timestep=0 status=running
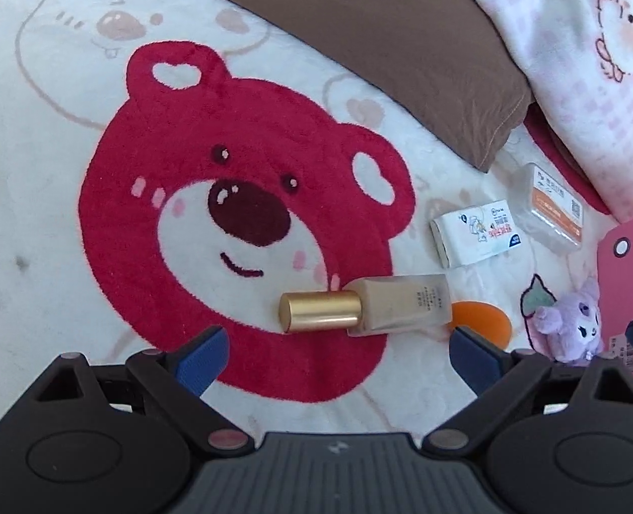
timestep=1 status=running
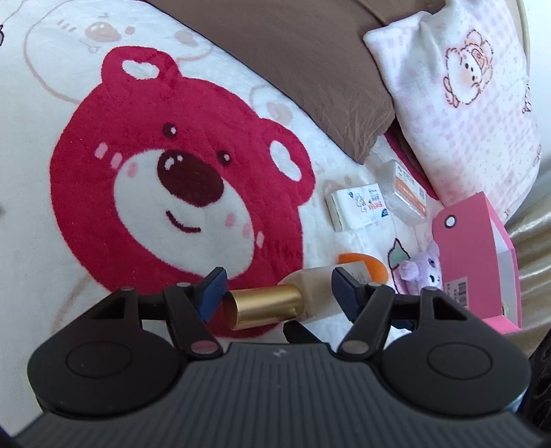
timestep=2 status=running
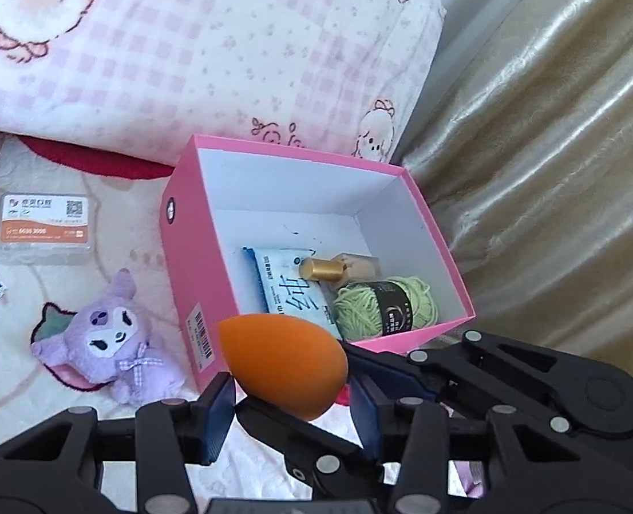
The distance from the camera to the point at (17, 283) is 0.302 m.
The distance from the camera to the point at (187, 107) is 0.404 m.
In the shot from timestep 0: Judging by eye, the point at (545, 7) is 0.233 m from the camera.
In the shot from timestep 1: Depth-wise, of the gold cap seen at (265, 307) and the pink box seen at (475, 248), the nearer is the gold cap.
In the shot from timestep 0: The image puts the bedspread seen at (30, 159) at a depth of 0.190 m.
